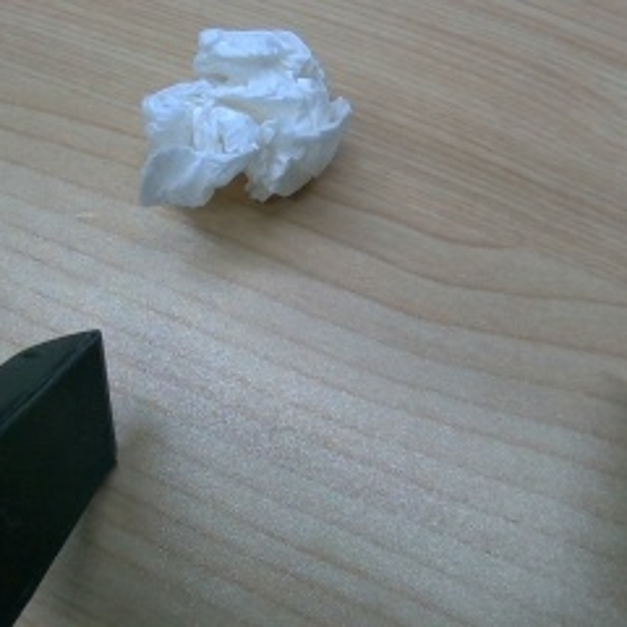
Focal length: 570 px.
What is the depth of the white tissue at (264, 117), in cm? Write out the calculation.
Actual span ~ 3.7 cm
Edge pixels: (144, 117), (348, 117)
Span in pixels = 348 - 144 = 204 px
Distance = focal length * actual span / span in pixels = 570 * 3.7 / 204 = 10.3 cm
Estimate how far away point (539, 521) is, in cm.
9.3
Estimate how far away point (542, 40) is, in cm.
14.1
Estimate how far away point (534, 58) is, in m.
0.139
